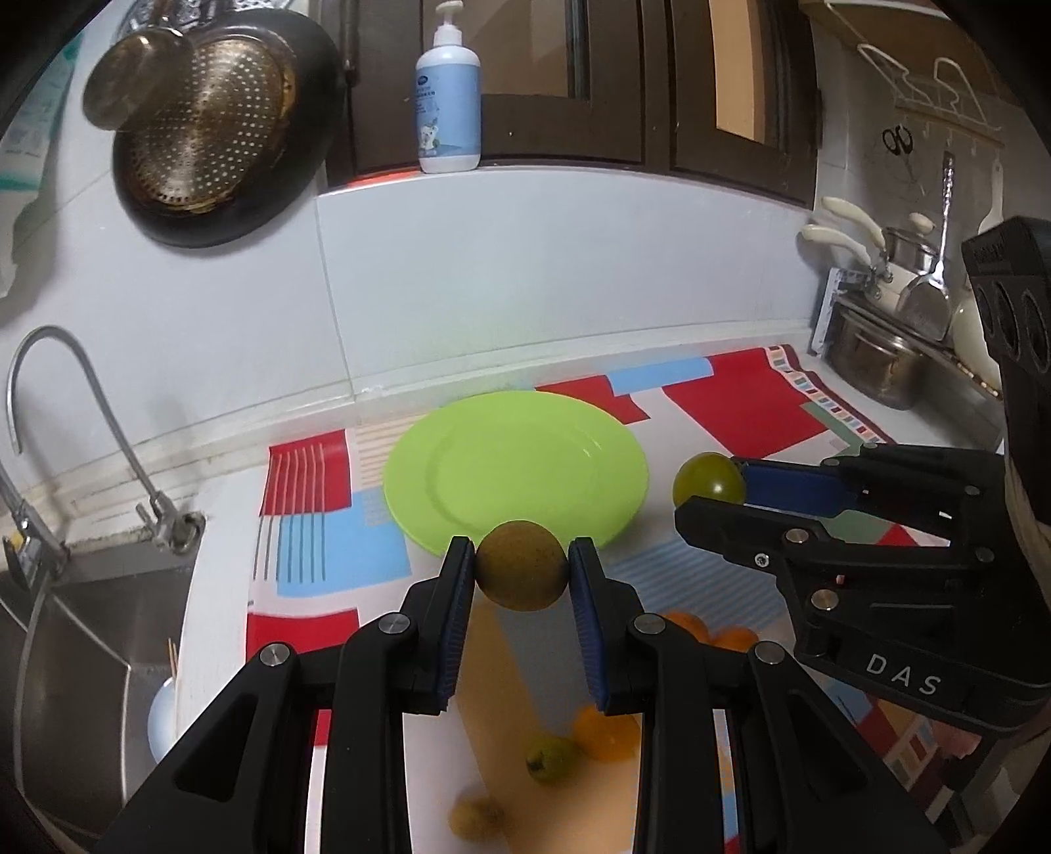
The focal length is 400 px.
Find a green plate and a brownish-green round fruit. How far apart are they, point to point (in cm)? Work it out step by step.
Green plate: pixel (460, 460), depth ≈ 35.3 cm
Brownish-green round fruit: pixel (521, 565), depth ≈ 10.6 cm
Gap across the image ≈ 5.6 cm
Depth gap = 35.3 − 10.6 = 24.7 cm
Straight-line distance = √(gap across the image² + depth gap²) = √(5.6² + 24.7²) = 25.3 cm
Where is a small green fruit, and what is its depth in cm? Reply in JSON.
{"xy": [550, 756], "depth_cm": 14.9}
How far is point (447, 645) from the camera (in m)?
0.08
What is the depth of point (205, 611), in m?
0.23
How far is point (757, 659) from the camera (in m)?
0.06
